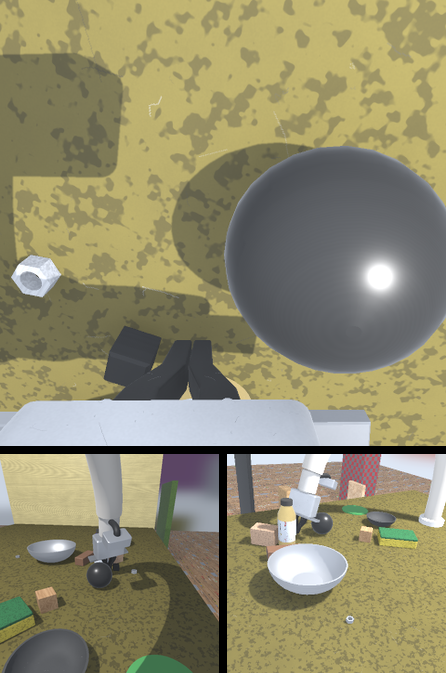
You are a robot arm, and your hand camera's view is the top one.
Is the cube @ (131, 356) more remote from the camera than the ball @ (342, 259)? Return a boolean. True
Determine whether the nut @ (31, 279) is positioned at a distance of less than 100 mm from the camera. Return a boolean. False
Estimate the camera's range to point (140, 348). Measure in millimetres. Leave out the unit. 161
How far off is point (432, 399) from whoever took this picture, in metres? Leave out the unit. 0.164
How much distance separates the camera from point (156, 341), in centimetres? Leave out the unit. 16.7
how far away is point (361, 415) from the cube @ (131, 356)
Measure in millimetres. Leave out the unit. 101
